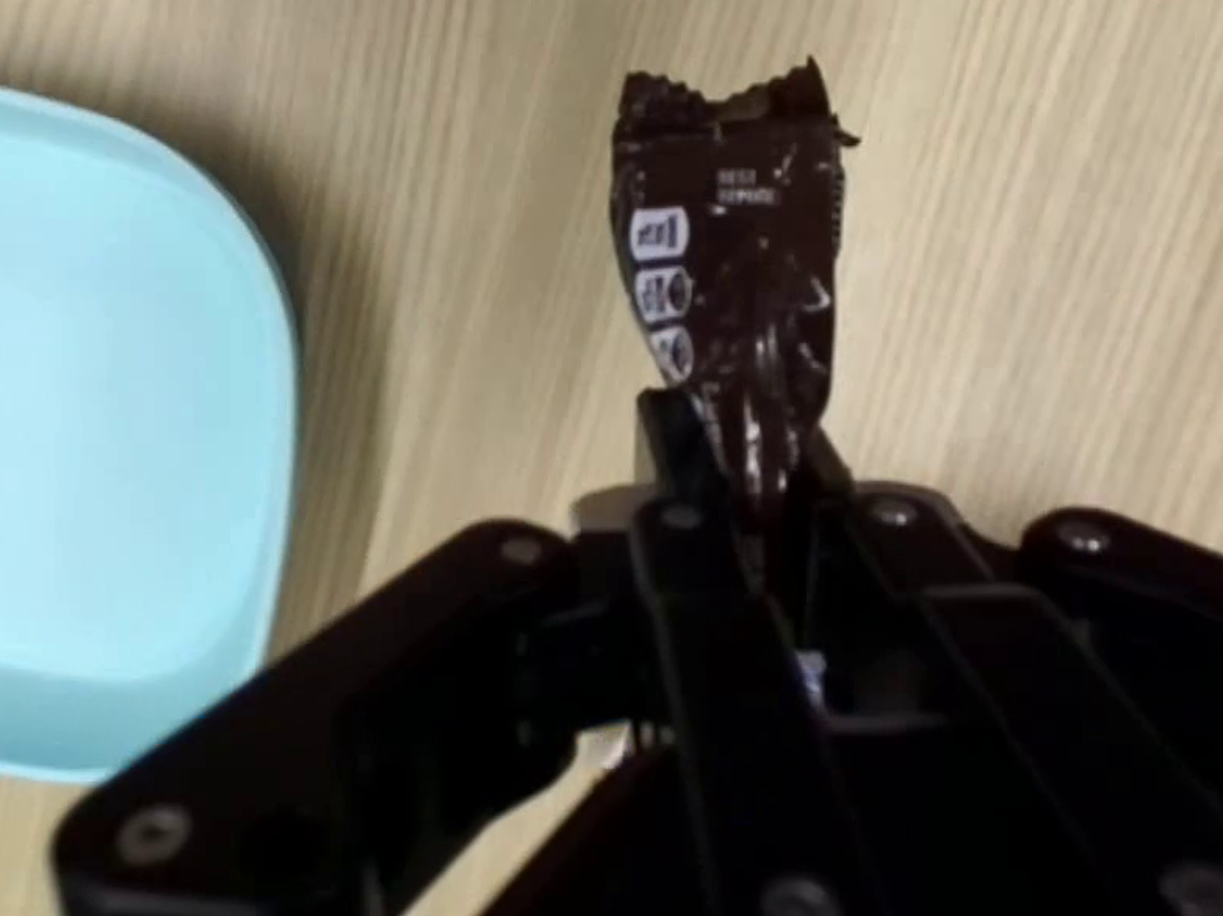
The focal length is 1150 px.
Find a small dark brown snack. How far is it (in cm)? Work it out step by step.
Location: (732, 180)
Endpoints: (626, 284), (832, 294)
Size in pixels = sqrt((832 - 626)**2 + (294 - 284)**2) = 206 px
Real size ~ 2.5 cm
Depth = focal length * real size / size in pixels = 1150 * 2.5 / 206 = 14.0 cm
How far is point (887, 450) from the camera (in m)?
0.301
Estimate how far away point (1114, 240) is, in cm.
28.3
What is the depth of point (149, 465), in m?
0.332
